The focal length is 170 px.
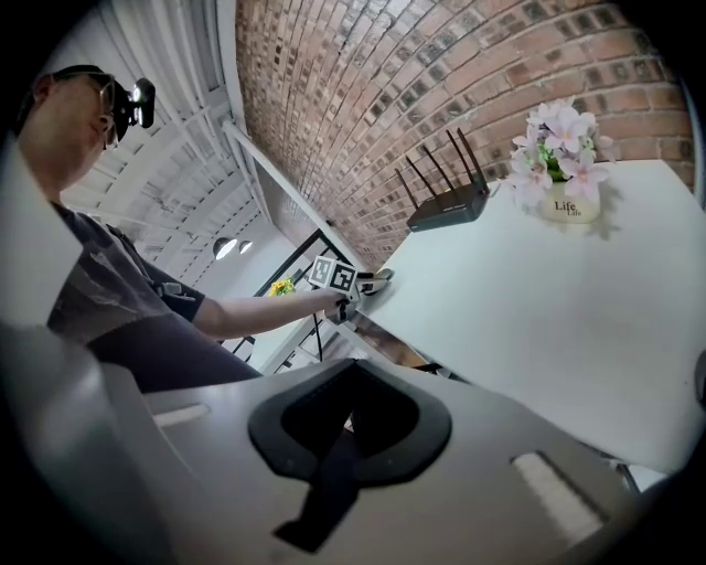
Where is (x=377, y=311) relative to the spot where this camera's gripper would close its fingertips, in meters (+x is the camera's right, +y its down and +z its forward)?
(0.059, 0.034, 0.305)

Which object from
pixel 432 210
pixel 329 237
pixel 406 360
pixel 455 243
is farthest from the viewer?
pixel 329 237

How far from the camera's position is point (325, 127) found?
730 millimetres

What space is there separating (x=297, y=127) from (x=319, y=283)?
3.856ft

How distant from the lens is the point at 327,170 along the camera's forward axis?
1.072 metres

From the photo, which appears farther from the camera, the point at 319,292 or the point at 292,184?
the point at 292,184

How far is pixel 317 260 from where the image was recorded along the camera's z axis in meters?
0.367

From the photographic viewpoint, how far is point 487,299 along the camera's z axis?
0.226 metres

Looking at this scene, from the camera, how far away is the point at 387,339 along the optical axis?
4.278ft

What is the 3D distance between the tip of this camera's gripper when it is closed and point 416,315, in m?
0.244

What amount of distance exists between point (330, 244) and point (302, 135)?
3.663 feet

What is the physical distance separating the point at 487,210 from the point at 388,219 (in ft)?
2.384

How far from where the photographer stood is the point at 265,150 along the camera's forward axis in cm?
143.2

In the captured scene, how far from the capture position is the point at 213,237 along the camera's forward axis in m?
3.352

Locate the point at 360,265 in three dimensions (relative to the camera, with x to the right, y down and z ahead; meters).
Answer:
(0.032, -0.135, 1.909)

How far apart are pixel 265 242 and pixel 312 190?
134.28 inches

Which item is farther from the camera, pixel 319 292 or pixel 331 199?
pixel 331 199

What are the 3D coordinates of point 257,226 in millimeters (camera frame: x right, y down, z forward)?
(-2688, -1356, 3995)

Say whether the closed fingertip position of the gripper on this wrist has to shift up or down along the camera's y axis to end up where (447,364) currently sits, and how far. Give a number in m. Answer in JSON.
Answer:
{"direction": "down", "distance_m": 0.073}

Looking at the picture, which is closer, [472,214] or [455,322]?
[455,322]

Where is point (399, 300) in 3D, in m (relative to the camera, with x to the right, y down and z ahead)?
(0.100, 0.055, 0.381)

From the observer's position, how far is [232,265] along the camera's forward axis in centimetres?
382.4

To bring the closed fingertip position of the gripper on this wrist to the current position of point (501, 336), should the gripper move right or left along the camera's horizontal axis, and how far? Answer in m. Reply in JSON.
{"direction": "right", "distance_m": 0.200}

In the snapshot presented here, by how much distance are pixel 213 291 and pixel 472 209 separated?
5.403 m

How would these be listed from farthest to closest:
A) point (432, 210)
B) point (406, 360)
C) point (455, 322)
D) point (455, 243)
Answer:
point (406, 360) > point (432, 210) > point (455, 243) > point (455, 322)

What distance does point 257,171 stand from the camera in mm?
2256

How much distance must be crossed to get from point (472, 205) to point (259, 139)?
204.0cm
